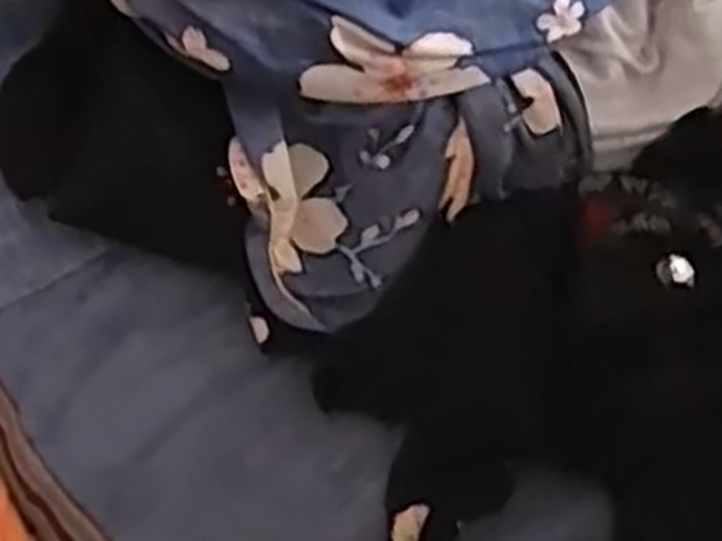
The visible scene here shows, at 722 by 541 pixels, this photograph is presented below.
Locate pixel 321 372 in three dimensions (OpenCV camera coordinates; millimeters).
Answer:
(-14, 36, 397)

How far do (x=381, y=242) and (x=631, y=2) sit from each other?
0.476ft

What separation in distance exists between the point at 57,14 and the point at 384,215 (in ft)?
0.617

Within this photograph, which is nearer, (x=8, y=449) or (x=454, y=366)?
(x=454, y=366)

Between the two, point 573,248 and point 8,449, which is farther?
point 8,449

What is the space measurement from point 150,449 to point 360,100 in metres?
0.152

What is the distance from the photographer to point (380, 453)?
15.73 inches

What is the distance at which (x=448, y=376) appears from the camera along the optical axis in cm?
38.2

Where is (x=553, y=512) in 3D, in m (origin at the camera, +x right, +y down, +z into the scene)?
(0.067, 0.083, 0.383)

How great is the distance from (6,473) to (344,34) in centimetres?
22.4

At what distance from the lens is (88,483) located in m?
0.422

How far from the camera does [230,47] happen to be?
14.94 inches

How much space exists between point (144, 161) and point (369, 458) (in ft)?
0.477

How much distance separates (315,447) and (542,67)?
163mm

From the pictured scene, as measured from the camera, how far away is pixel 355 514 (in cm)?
39.2

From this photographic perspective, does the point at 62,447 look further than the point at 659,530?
Yes

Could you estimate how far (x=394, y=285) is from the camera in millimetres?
400

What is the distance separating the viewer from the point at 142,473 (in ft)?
1.362

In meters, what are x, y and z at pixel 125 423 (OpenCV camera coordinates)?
(-0.089, 0.057, 0.423)

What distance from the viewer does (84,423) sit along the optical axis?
42.8cm

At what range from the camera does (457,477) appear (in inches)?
15.04
